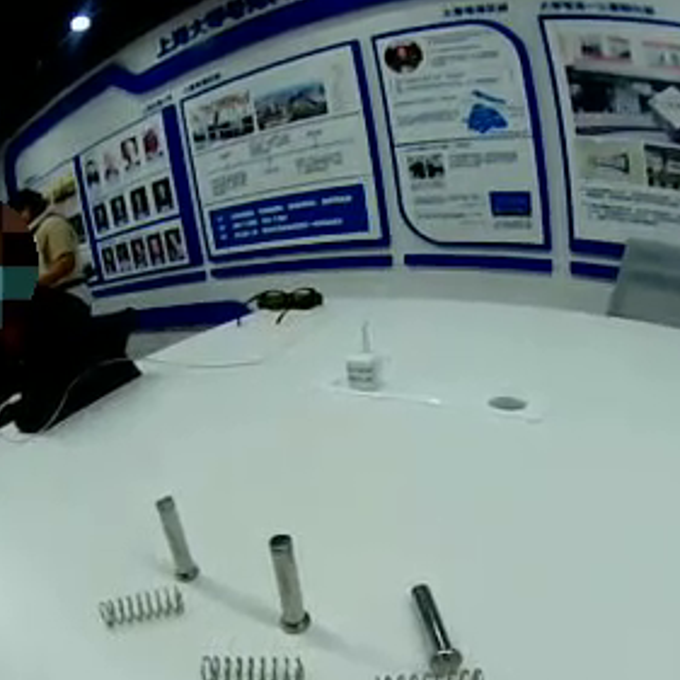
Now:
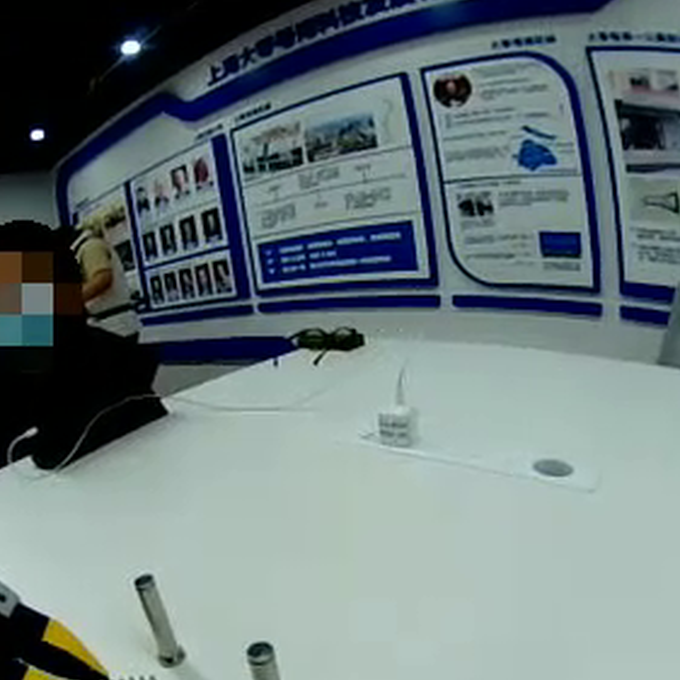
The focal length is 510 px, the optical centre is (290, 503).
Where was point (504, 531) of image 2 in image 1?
[468, 455]
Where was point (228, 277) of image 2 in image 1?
[180, 245]
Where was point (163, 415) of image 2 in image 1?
[137, 375]
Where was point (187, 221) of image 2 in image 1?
[138, 192]
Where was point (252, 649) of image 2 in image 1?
[274, 540]
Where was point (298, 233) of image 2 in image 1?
[250, 199]
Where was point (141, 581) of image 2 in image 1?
[162, 503]
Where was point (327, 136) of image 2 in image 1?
[277, 104]
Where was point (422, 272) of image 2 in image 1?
[373, 233]
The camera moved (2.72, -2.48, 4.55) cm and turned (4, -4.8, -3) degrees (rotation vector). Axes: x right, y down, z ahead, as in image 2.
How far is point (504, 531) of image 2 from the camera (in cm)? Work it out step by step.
Match in image 1: (468, 455)
Lens distortion: too large to triangulate
Depth by eye ≈ 36.2 cm
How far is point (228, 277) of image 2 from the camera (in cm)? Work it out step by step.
Match in image 1: (180, 245)
Lens distortion: too large to triangulate
Depth by eye ≈ 299.4 cm
